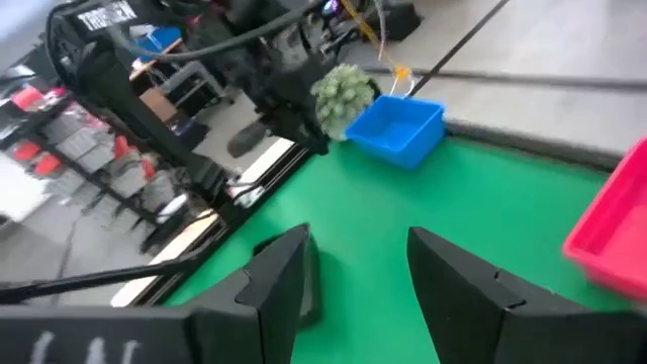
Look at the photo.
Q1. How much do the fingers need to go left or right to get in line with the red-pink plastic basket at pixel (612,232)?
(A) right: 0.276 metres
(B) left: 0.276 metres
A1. A

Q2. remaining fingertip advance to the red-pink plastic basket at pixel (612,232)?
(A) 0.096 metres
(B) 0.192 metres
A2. B

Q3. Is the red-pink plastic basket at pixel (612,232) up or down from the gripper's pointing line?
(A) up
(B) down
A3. B

